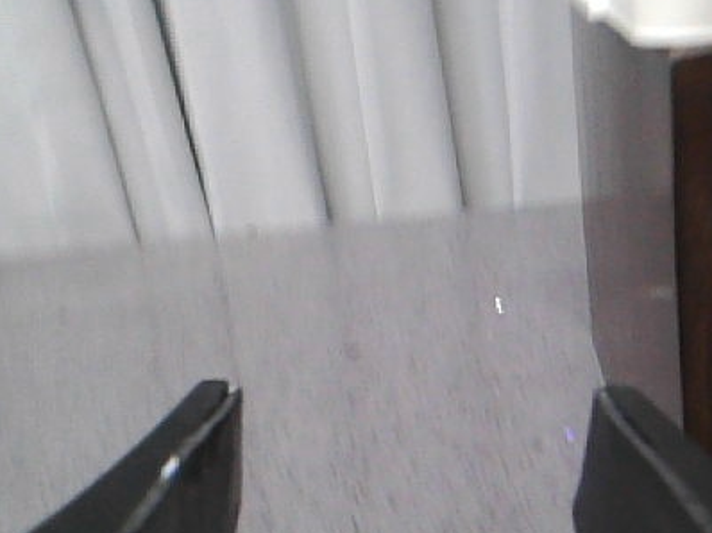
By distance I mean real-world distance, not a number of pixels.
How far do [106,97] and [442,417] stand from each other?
1.553 ft

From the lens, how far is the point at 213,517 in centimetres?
10.4

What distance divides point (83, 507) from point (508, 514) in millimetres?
335

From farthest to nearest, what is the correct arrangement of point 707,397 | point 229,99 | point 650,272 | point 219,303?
1. point 229,99
2. point 219,303
3. point 650,272
4. point 707,397

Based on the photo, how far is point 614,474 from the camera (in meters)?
0.101

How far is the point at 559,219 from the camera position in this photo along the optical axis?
72.4 cm

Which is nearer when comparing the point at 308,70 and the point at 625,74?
the point at 625,74

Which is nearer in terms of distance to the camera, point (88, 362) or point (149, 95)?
point (88, 362)

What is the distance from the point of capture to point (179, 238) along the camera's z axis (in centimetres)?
82.8

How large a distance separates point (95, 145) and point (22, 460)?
1.194ft

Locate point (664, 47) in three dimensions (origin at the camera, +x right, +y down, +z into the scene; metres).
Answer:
(0.084, -0.060, 0.233)

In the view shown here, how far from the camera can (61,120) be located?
2.610ft

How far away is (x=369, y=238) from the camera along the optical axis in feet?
2.468

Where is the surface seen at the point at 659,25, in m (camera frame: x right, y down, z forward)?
(0.083, -0.065, 0.232)

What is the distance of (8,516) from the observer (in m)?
0.467

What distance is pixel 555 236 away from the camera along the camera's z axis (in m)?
0.689

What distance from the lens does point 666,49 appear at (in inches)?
9.13

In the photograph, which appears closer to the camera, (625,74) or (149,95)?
(625,74)

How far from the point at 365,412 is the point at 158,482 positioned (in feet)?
1.348

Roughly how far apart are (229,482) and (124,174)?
74.5 centimetres

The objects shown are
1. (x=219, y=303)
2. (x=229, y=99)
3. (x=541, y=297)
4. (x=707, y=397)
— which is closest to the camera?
(x=707, y=397)

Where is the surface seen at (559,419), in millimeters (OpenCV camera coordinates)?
(104, 78, 455)

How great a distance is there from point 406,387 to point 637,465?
1.384ft
